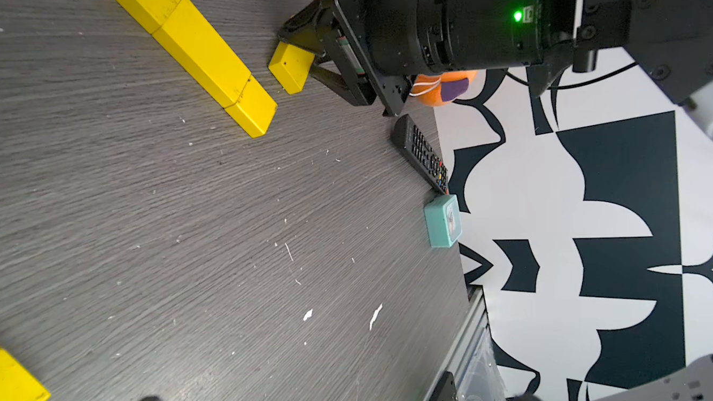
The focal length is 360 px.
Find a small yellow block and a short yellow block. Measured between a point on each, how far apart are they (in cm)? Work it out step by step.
Small yellow block: at (292, 59), depth ≈ 30.1 cm
Short yellow block: at (188, 37), depth ≈ 22.7 cm
Offset in the image plane ≈ 6.0 cm
Depth offset = 30.1 - 22.7 = 7.4 cm
Total distance = √(offset in the image plane² + depth offset²) = √(6.0² + 7.4²) = 9.5 cm
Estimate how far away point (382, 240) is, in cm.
42.8
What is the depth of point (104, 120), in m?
0.20
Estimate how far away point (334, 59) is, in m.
0.25
